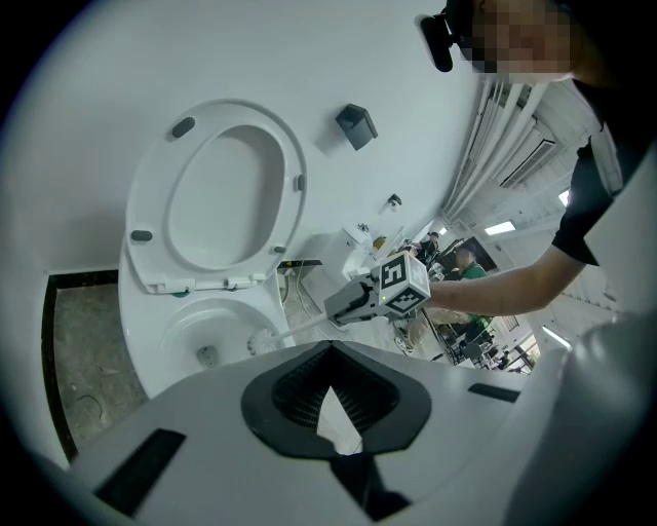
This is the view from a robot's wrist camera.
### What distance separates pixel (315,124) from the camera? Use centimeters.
Close to 51.8cm.

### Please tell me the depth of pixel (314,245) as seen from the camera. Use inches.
About 51.9in from the camera.

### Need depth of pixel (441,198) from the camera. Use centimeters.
274.9cm or so.

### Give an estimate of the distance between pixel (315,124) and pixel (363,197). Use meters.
I get 0.758m.

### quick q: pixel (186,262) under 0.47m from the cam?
Yes

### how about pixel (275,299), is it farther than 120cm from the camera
No

